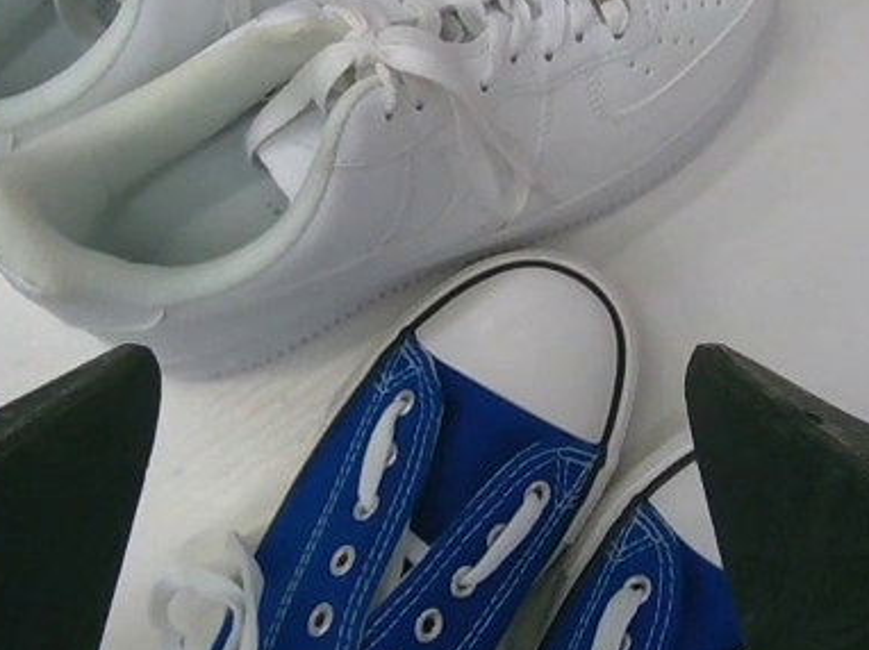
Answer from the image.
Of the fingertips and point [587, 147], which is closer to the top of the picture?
point [587, 147]
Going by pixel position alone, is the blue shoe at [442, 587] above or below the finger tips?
below
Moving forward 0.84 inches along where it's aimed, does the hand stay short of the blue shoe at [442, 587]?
no
